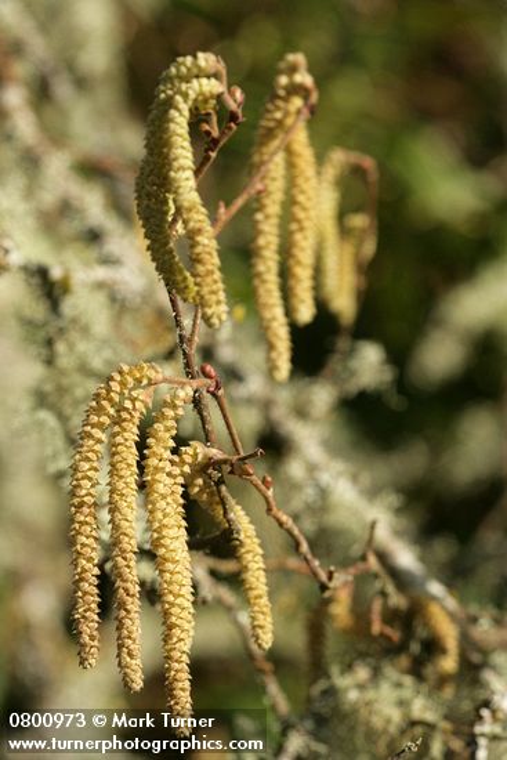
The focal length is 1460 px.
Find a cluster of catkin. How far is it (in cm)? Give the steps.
Pixel: (162, 524)
Edge pixels: (126, 366), (178, 715)
Size in the image = sqrt((178 - 126)^2 + (715 - 366)^2) = 353 px
Real size: about 5.7 cm
Distance from the camera = focal length * real size / size in the image = 1460 * 5.7 / 353 = 23.6 cm
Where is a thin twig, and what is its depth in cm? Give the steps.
Pixel: (247, 640)
Edge pixels: (201, 563), (289, 716)
Size in the image = sqrt((289 - 201)^2 + (716 - 563)^2) = 177 px
Real size: about 3.9 cm
Distance from the camera = focal length * real size / size in the image = 1460 * 3.9 / 177 = 32.2 cm
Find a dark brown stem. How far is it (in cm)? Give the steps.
Pixel: (191, 371)
Edge pixels: (170, 290), (212, 445)
Size in the image = sqrt((212 - 170)^2 + (445 - 290)^2) = 161 px
Real size: about 2.7 cm
Distance from the camera = focal length * real size / size in the image = 1460 * 2.7 / 161 = 24.5 cm
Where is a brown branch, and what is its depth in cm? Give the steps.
Pixel: (259, 174)
Edge pixels: (214, 232), (311, 104)
Size in the image = sqrt((311 - 214)^2 + (232 - 104)^2) = 161 px
Real size: about 2.9 cm
Distance from the camera = focal length * real size / size in the image = 1460 * 2.9 / 161 = 26.3 cm
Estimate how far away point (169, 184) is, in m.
0.231
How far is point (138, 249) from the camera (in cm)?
40.2
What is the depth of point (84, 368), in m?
0.350
